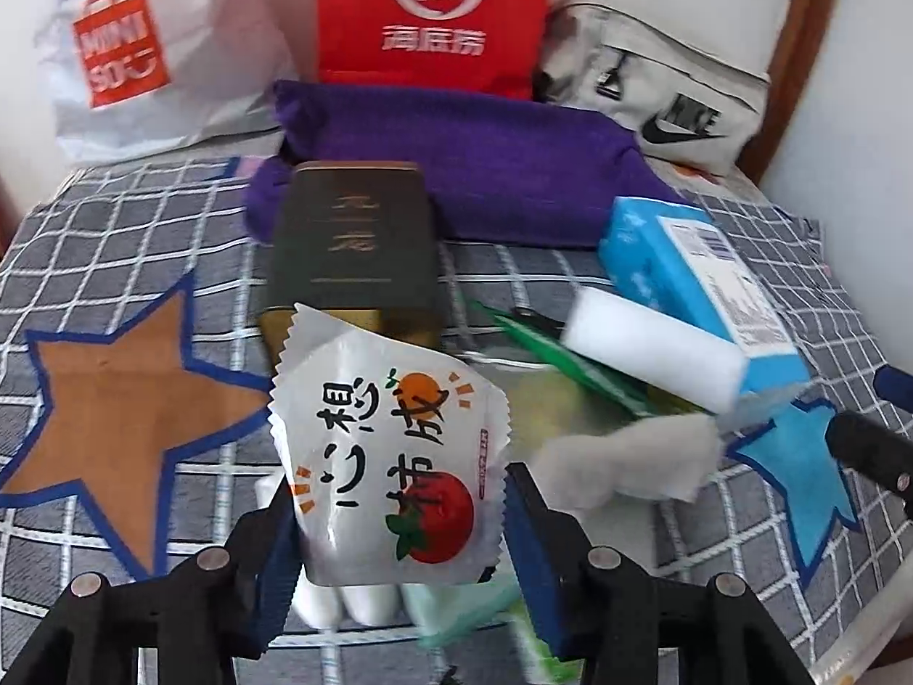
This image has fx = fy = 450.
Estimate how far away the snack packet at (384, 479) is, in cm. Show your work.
Physical size ~ 6.0 cm
Edge pixels: (376, 584), (396, 340)
Size in the image = sqrt((396 - 376)**2 + (584 - 340)**2) = 245 px
Depth = focal length * physical size / size in the image = 450 * 6.0 / 245 = 11.0 cm
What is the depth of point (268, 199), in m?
0.259
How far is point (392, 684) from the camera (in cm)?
14.2
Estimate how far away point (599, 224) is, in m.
0.287
